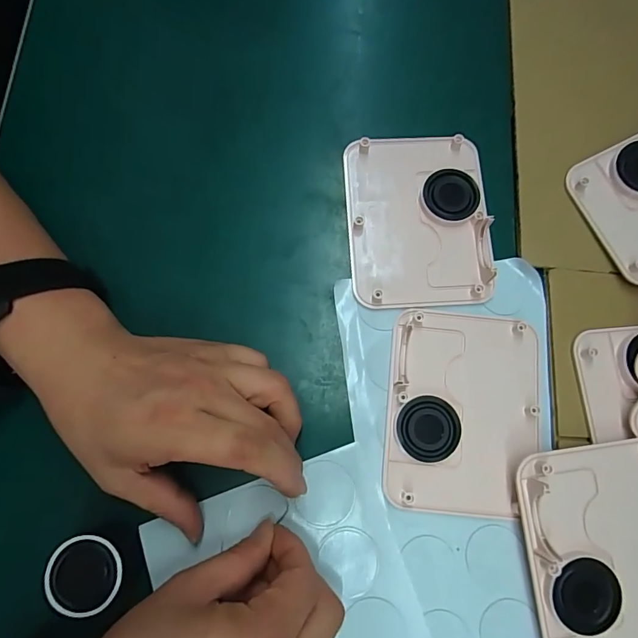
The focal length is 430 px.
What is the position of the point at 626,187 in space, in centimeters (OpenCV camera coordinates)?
(21.0, -9.0, 29.3)

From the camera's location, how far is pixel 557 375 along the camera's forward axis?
276 millimetres

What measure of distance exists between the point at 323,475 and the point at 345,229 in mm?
166

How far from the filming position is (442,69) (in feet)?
1.163

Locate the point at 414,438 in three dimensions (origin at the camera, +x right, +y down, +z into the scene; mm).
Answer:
(59, 74, 261)

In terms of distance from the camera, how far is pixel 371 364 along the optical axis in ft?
0.921

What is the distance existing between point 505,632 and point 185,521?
196mm

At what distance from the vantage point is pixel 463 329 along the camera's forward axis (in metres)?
0.284

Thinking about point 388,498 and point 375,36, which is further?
point 375,36

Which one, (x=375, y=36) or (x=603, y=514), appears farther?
(x=375, y=36)

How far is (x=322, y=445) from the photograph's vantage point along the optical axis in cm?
27.0

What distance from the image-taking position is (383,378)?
28.0 centimetres

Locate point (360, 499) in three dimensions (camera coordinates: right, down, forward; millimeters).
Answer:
(26, 111, 260)

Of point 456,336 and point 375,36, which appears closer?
point 456,336

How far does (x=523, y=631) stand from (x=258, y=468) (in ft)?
0.609

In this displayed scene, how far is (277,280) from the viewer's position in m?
0.297

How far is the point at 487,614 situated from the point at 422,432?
0.111 m

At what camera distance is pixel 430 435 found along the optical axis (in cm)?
26.0

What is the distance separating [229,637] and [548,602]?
0.175 meters

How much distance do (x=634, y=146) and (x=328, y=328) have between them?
246 mm

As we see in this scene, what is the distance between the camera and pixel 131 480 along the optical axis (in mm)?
229
